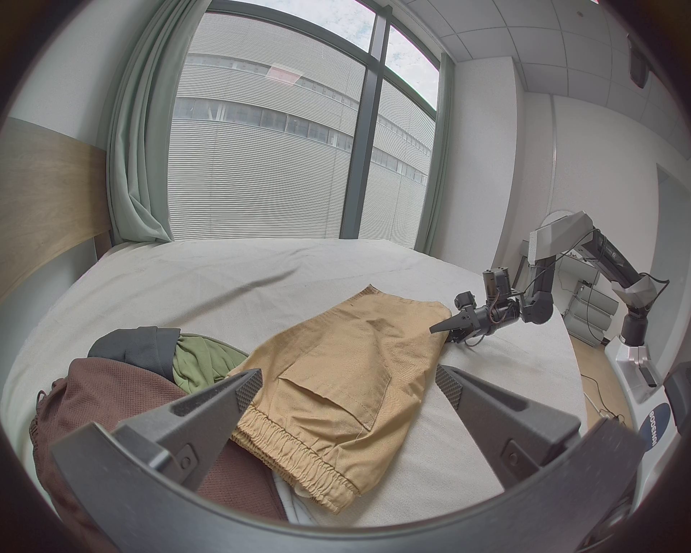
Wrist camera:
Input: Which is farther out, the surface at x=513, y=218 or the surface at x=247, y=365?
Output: surface at x=513, y=218
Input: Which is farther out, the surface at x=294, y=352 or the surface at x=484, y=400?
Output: surface at x=294, y=352
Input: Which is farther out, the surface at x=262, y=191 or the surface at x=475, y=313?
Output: surface at x=262, y=191
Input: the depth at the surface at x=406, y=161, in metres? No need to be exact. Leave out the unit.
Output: 1.62
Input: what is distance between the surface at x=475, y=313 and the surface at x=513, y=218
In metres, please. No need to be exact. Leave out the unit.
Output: 2.30
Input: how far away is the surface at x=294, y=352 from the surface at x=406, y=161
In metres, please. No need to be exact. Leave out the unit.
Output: 1.97
